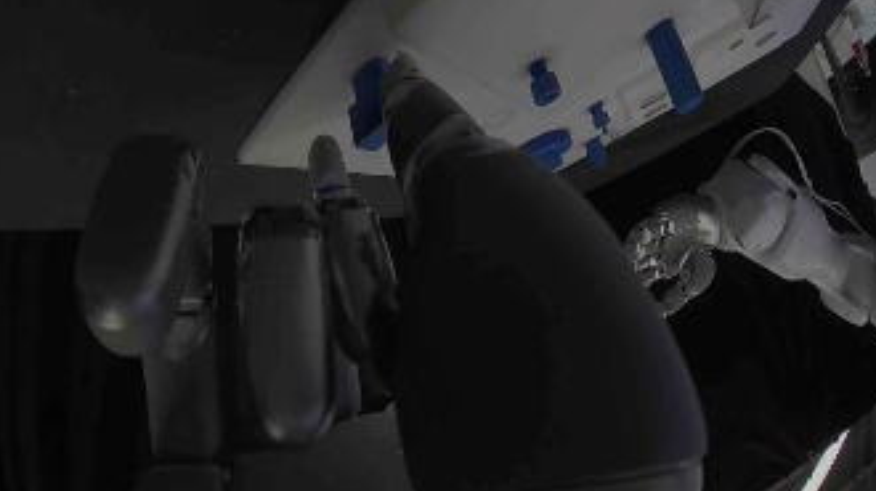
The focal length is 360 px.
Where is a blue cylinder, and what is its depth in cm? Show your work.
Pixel: (670, 54)
Edge pixels: (658, 26), (692, 110)
Size in pixels = sqrt((692 - 658)^2 + (110 - 26)^2) = 91 px
Actual size ≈ 3.7 cm
Depth = focal length * actual size / size in pixels = 360 * 3.7 / 91 = 14.6 cm
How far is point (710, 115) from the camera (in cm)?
46.7
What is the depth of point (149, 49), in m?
0.11
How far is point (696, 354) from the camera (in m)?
0.75
